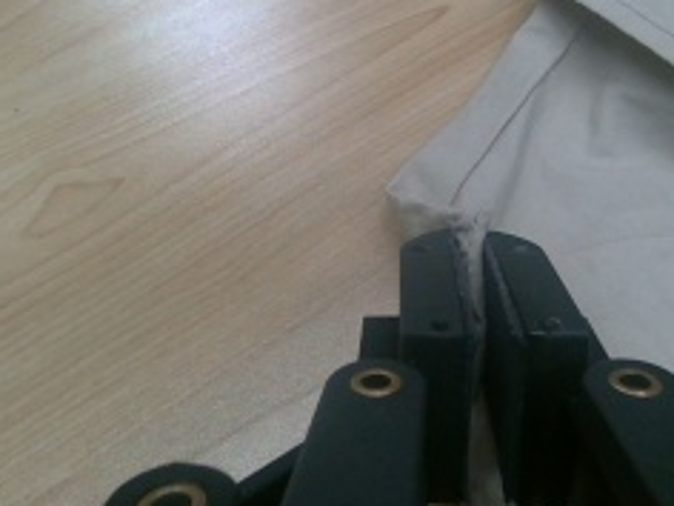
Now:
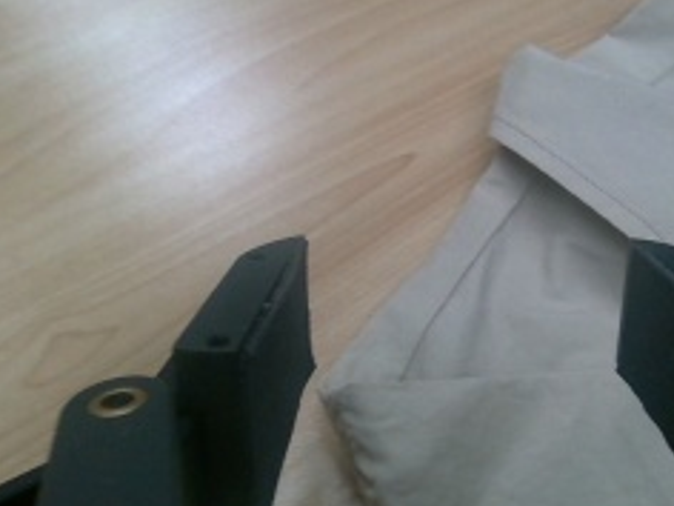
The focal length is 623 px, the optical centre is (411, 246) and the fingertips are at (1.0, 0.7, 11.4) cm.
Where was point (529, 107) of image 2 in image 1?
out of view
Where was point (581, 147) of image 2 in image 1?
out of view
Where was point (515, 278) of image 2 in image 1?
[557, 134]
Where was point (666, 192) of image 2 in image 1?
out of view
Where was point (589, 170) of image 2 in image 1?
[648, 7]
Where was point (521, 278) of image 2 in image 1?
[563, 134]
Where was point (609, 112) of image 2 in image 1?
out of view
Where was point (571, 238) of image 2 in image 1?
[623, 88]
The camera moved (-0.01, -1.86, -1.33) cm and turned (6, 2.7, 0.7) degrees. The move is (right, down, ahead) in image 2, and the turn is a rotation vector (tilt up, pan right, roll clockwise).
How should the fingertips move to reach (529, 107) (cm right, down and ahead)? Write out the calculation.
Match in image 1: out of view, so can't triangulate
Depth by eye ≈ 16.8 cm
Right of the camera = (x - centre x) · depth / focal length = (529 - 411) · 16.8 / 623 = 3.2 cm
Down from the camera = (y - centre y) · depth / focal length = (107 - 246) · 16.8 / 623 = -3.7 cm
Offset = (right, down, depth) - fingertips = (3.2, -3.7, 16.8) - (1.0, 0.7, 11.4) = (2.2, -4.4, 5.4) cm
Is that point where the fingertips would close? no
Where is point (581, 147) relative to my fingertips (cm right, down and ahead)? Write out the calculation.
Match in image 1: out of view, so can't triangulate
Depth by eye ≈ 15.6 cm
Right of the camera = (x - centre x) · depth / focal length = (581 - 411) · 15.6 / 623 = 4.3 cm
Down from the camera = (y - centre y) · depth / focal length = (147 - 246) · 15.6 / 623 = -2.5 cm
Offset = (right, down, depth) - fingertips = (4.3, -2.5, 15.6) - (1.0, 0.7, 11.4) = (3.3, -3.2, 4.2) cm
Is that point where the fingertips would close? no
